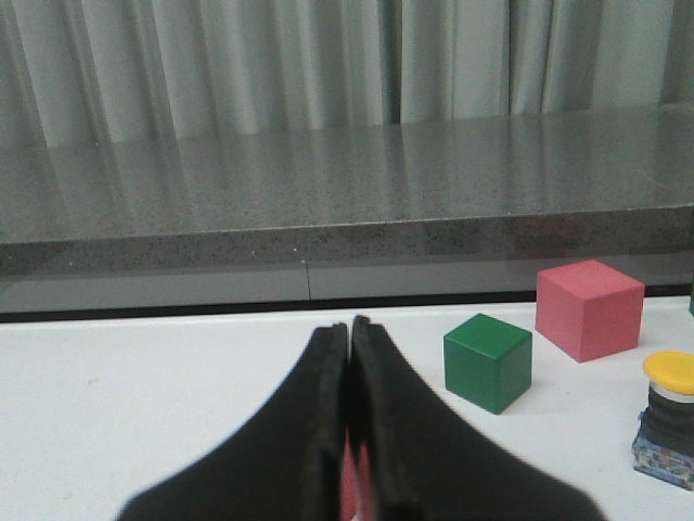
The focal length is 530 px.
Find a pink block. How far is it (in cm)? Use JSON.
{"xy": [589, 303], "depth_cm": 43.5}
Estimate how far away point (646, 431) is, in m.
0.332
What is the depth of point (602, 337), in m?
0.451
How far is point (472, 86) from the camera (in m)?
1.108
